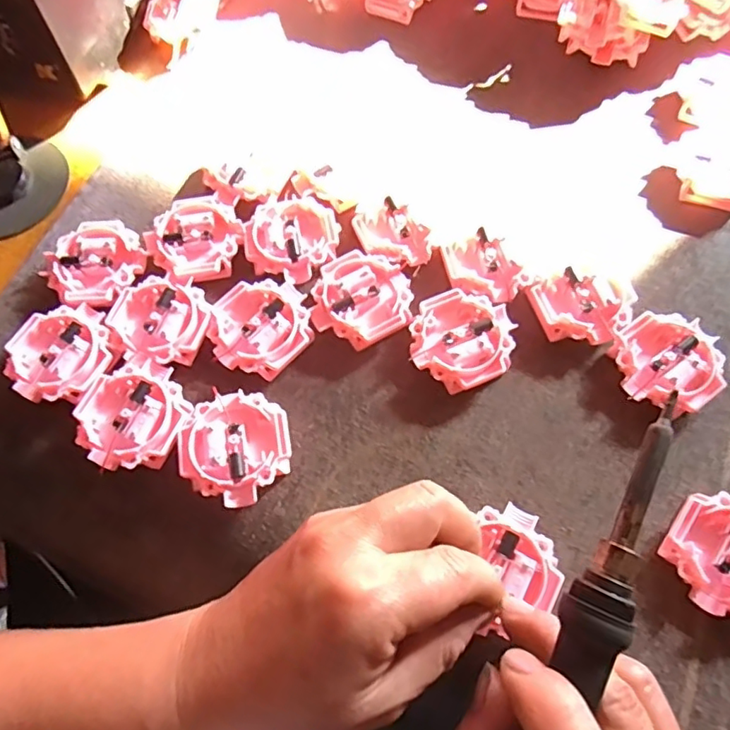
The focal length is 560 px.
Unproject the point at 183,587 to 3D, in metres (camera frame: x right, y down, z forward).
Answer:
(-0.089, 0.109, 0.273)

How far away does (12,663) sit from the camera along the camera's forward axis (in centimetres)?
23.2

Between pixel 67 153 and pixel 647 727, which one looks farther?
pixel 67 153

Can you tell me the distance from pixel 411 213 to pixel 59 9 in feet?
0.815

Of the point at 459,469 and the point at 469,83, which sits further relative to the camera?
the point at 469,83

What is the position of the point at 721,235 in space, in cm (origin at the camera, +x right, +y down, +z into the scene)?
(21.0, -7.6, 32.8)

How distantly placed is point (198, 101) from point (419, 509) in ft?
1.040

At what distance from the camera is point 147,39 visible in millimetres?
411

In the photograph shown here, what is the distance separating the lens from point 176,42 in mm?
403

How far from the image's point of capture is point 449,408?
28.8 cm

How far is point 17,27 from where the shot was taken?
344 millimetres

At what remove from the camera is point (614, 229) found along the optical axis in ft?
1.075

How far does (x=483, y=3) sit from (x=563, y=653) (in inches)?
16.85

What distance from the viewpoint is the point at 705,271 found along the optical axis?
0.320 metres

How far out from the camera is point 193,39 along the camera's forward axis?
0.402m

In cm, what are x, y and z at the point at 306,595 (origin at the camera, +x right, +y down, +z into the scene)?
(-2.0, 7.8, 18.9)

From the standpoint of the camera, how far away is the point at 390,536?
206 millimetres

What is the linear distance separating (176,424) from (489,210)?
0.687 feet

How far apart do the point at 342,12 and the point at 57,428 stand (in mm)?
346

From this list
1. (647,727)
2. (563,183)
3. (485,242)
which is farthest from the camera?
(563,183)

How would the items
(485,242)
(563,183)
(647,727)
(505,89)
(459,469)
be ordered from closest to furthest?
(647,727), (459,469), (485,242), (563,183), (505,89)

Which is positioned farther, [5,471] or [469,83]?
[469,83]

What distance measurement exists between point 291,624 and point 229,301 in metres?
0.176
